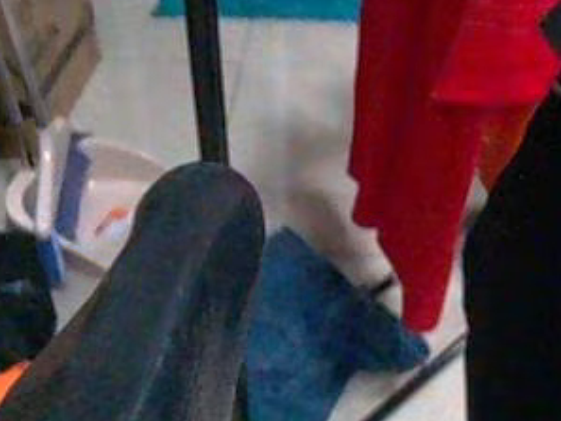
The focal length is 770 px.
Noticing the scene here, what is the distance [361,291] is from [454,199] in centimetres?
35.5

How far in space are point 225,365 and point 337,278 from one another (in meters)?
0.936

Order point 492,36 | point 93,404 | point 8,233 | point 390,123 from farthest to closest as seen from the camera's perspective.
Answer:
point 8,233, point 390,123, point 492,36, point 93,404

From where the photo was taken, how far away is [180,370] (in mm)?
69

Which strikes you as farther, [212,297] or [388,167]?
[388,167]

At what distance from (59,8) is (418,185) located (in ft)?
2.583

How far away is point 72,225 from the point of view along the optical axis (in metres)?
1.114

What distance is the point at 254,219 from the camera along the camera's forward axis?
0.314 feet

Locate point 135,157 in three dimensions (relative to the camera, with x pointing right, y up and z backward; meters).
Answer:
(-0.220, 0.082, -1.190)

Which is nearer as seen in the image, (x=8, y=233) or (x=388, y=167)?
(x=388, y=167)

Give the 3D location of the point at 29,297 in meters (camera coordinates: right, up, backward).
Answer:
(-0.289, -0.099, -0.928)

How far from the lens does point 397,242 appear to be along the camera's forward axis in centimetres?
79.7

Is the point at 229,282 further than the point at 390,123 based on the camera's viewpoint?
No

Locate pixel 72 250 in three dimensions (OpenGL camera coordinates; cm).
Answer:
(-28.0, -5.2, -107.6)

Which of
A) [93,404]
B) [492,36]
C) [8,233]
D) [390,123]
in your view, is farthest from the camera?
[8,233]

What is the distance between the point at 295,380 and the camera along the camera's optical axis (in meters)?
0.900

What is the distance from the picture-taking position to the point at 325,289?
99.5cm

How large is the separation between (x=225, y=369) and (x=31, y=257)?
964 mm

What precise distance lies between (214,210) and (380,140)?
70.0cm

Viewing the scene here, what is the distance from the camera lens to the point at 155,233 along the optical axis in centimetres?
8.2

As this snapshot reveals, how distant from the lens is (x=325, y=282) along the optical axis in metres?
1.002

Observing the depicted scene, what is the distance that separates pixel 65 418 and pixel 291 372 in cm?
85.7

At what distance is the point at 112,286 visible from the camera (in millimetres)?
76
